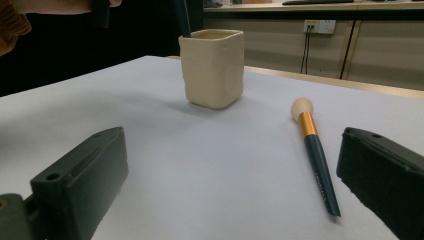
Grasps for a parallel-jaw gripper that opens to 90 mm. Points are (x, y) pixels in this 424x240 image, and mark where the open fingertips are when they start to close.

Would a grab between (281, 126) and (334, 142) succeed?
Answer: Yes

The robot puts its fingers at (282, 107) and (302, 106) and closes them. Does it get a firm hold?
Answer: No

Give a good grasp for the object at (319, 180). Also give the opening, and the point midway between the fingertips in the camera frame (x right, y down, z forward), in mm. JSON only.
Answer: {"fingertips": [[295, 148], [329, 149]], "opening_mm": 37, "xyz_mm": [113, 33, 243]}

